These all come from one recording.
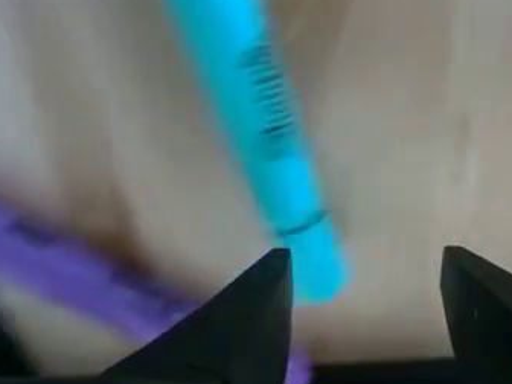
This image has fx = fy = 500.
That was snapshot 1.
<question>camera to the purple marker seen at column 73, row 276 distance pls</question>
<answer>14.6 centimetres.</answer>
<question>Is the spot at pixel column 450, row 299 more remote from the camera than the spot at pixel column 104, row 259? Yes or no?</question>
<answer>No.</answer>
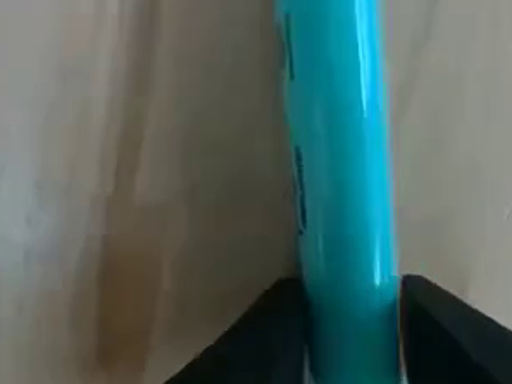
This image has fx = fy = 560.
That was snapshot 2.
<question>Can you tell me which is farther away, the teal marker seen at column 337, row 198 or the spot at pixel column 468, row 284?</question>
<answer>The spot at pixel column 468, row 284.</answer>
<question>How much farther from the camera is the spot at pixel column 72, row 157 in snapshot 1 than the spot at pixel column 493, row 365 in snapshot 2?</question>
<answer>6.7 centimetres.</answer>
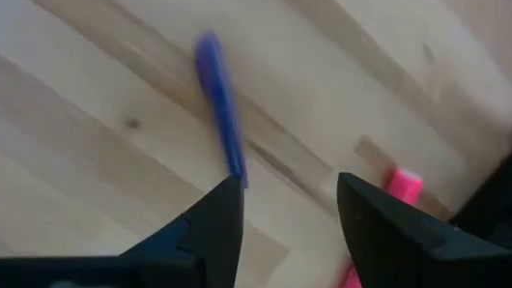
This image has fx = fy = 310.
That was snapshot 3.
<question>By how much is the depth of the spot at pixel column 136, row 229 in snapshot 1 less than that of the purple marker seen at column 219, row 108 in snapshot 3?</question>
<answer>2.8 centimetres.</answer>
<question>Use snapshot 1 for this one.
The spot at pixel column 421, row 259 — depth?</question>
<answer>14.0 centimetres.</answer>
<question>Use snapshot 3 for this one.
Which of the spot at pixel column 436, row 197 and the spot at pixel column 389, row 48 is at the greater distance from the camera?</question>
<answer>The spot at pixel column 436, row 197.</answer>
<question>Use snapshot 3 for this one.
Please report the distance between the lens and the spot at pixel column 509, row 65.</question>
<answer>18.8 centimetres.</answer>
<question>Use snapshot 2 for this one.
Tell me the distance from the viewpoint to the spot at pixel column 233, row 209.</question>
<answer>10.1 centimetres.</answer>
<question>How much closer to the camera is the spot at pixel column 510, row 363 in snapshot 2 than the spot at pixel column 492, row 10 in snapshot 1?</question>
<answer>3.2 centimetres.</answer>
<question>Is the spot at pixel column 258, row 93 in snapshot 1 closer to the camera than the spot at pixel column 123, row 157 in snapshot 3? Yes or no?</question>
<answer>Yes.</answer>
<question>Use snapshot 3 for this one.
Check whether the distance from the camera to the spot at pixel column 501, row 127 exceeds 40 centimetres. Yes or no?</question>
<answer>No.</answer>
